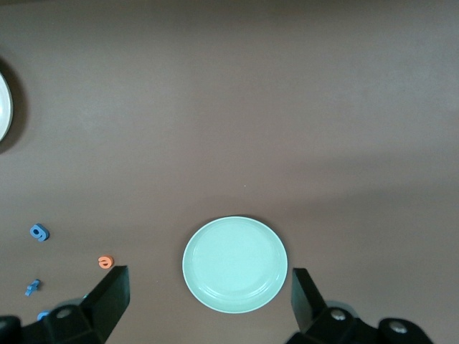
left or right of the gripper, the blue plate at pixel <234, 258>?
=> Right.
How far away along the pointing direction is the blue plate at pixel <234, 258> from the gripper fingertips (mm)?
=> 364 mm.
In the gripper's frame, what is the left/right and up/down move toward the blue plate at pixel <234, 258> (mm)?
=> Right: 21 mm / down: 150 mm.
